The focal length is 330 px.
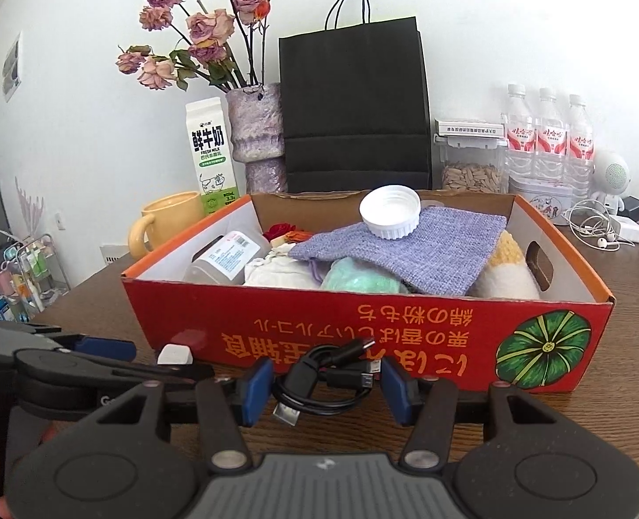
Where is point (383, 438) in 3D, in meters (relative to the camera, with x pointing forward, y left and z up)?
(0.154, -0.034, -0.095)

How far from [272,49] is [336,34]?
19.2cm

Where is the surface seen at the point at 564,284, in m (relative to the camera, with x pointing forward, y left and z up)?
(0.181, -0.170, -0.014)

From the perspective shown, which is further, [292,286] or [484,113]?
[484,113]

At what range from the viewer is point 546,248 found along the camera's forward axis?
0.224m

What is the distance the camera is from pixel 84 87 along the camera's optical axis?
84.3 cm

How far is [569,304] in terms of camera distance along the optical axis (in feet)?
0.421

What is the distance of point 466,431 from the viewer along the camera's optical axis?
0.147m

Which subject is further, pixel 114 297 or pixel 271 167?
pixel 271 167

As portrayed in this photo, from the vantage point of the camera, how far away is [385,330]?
0.166 meters

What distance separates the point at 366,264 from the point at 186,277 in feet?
0.478

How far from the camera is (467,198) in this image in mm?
333

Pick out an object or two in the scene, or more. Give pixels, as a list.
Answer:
- coiled black cable [322,378]

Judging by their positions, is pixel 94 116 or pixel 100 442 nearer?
pixel 100 442

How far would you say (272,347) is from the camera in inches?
7.68

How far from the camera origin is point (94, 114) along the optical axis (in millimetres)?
872

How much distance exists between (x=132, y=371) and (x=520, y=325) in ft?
0.613

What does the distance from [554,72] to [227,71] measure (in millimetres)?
609
